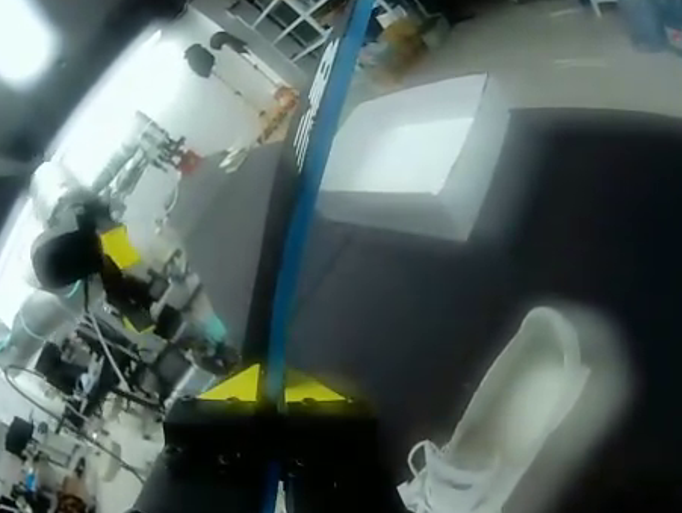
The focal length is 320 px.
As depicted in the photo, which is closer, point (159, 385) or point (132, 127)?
point (132, 127)

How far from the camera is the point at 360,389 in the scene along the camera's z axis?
42.0cm

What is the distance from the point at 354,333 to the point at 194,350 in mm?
1755

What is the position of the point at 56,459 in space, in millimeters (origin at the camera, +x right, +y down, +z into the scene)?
(-4018, 3203, 2593)

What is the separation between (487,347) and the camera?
1.110 feet

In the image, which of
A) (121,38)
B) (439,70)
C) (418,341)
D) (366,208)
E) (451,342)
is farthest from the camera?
(121,38)

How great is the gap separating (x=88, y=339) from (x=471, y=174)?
7.741ft

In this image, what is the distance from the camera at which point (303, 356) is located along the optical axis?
53.3 cm

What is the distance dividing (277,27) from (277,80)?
0.992 meters

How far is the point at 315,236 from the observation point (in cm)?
72.4

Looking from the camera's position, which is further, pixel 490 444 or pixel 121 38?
pixel 121 38

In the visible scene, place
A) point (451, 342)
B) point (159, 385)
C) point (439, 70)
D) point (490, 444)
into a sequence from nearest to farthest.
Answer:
point (490, 444) < point (451, 342) < point (159, 385) < point (439, 70)

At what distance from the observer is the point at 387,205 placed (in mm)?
493

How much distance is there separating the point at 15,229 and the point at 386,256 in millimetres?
5000

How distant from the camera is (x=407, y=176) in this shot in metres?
0.447

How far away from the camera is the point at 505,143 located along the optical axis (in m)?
0.474

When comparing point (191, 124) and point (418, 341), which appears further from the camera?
point (191, 124)

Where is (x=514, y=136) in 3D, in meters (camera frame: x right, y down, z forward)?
(0.311, -0.197, 0.466)

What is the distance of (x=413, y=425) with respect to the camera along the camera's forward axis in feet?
1.110

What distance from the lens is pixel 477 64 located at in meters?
2.116

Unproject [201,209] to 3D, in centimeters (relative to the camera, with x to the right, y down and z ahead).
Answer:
(-80.9, -27.8, 173.4)

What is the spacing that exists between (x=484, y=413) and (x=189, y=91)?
193.66 inches

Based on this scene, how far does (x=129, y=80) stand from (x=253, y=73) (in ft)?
6.250
